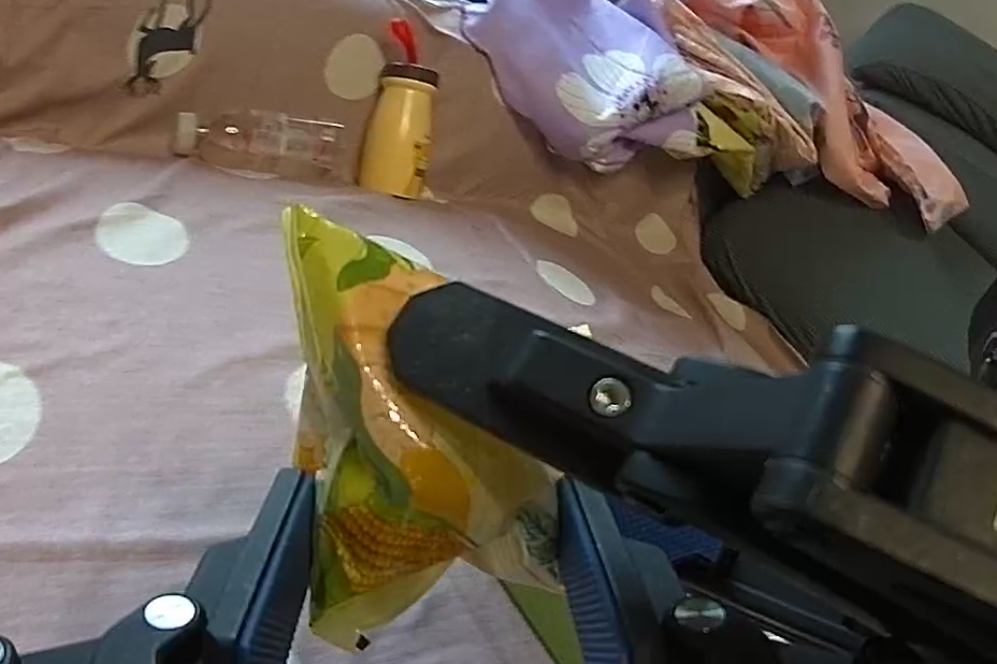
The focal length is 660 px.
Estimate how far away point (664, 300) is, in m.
0.777
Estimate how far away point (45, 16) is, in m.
0.465
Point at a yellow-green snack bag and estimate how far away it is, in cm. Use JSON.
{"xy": [388, 534], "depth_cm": 10.2}
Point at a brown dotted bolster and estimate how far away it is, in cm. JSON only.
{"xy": [17, 40], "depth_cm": 45.7}
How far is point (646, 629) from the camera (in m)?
0.074
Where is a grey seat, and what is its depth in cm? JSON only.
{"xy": [877, 233], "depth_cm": 83.1}
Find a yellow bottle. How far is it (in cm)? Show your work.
Pixel: (401, 133)
Edges: (366, 123), (432, 134)
Size in the image = √((432 - 366)² + (134 - 123)²) = 67 px
Actual size ≈ 7.0 cm
Depth = focal length · actual size / size in the image = 660 · 7.0 / 67 = 69.0 cm
